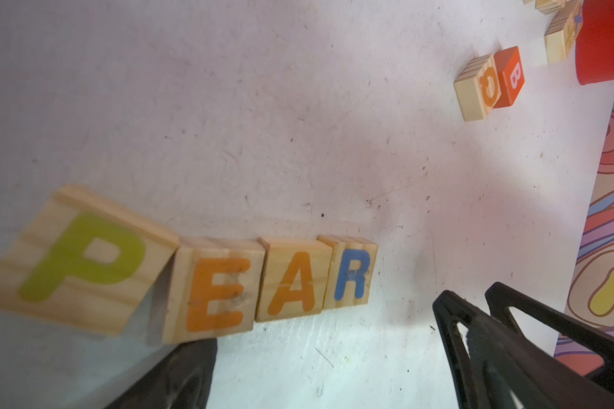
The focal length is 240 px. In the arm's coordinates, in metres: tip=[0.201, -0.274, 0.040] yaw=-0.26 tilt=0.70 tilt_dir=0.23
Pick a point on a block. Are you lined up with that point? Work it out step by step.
Block: pixel (298, 259)
Where the gripper would land if lowered vertically: (312, 317)
Gap right in the image ~ -0.005 m
Gap up in the image ~ 0.028 m
Image right, in the arm's axes = (cos(yaw), sin(yaw)) = (cos(-0.26), sin(-0.26)) = (0.966, -0.257)
Image up, in the arm's axes = (-sin(yaw), cos(yaw)) = (0.257, 0.966)
Move = gap right * image right + gap up * image up = -0.005 * (0.966, -0.257) + 0.028 * (0.257, 0.966) = (0.002, 0.028) m
Goal = tip + move = (0.201, -0.274) + (0.002, 0.028) = (0.203, -0.246) m
Length of the move = sqrt(0.002**2 + 0.028**2) = 0.028 m
Lined up (within 0.02 m)? 0.028 >= 0.02, so no
